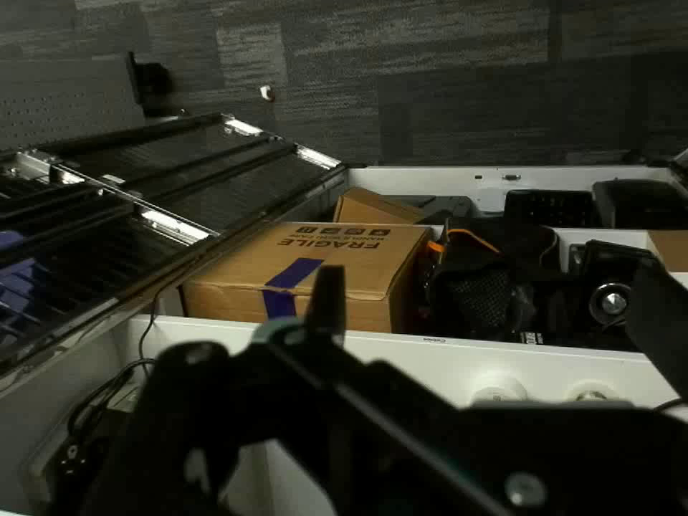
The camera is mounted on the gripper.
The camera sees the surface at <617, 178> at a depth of 46.8 inches.
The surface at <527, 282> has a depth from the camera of 29.1 inches.
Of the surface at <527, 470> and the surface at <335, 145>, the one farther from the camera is the surface at <335, 145>.
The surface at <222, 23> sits 63.5 inches from the camera.
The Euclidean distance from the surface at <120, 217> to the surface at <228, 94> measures 35.6 inches.
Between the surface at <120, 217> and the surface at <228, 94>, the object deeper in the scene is the surface at <228, 94>.
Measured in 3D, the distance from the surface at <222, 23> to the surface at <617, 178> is 47.4 inches.
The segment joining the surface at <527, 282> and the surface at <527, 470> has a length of 28.1 inches.
